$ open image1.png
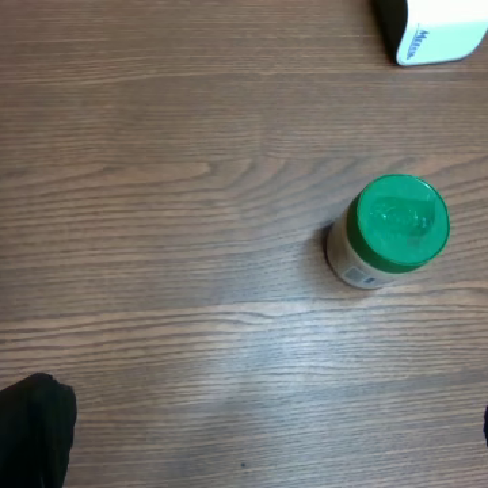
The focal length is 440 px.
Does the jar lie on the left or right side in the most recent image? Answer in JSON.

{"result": "right"}

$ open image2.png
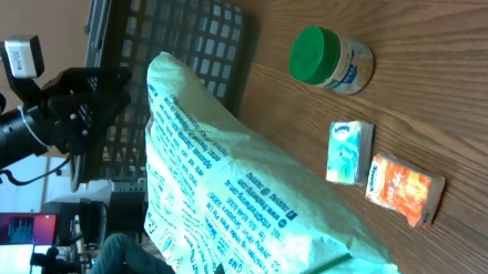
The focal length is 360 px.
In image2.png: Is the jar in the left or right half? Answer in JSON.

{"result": "right"}

